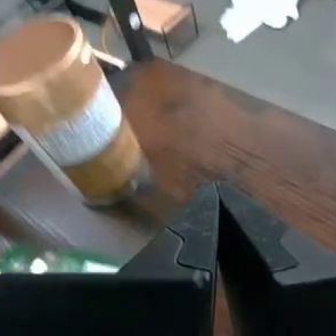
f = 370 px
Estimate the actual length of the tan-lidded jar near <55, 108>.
about 11.7 centimetres
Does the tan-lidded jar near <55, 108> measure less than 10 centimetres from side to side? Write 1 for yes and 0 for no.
1
